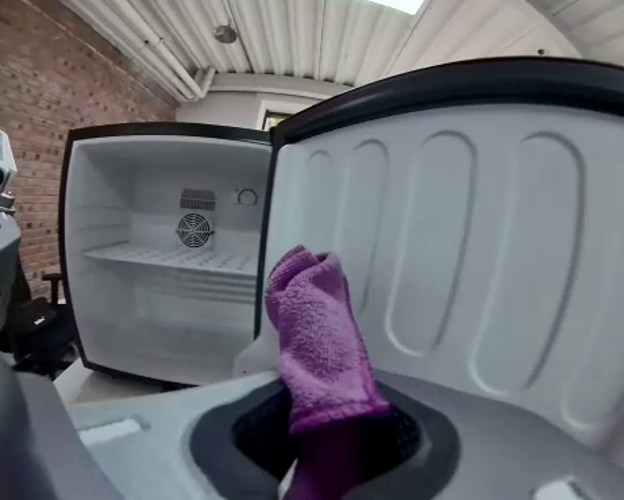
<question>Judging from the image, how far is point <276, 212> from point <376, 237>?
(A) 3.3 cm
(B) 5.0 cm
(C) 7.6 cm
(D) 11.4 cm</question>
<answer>D</answer>
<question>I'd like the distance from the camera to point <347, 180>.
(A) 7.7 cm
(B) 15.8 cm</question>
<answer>B</answer>
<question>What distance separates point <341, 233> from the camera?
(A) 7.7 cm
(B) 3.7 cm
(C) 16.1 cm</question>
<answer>C</answer>
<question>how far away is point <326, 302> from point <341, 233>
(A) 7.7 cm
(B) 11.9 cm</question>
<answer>A</answer>
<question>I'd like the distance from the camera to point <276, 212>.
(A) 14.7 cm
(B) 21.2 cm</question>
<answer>B</answer>
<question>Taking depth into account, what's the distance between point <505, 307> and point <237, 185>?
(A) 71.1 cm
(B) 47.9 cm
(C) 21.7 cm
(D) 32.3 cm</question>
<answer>B</answer>
